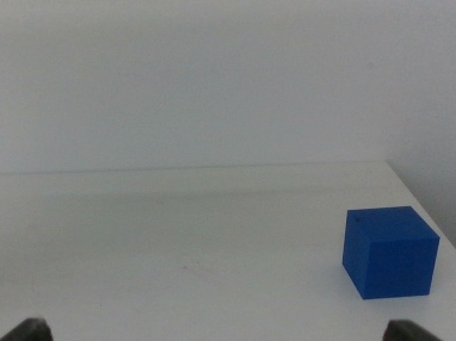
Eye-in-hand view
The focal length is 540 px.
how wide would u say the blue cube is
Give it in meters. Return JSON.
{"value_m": 0.069}

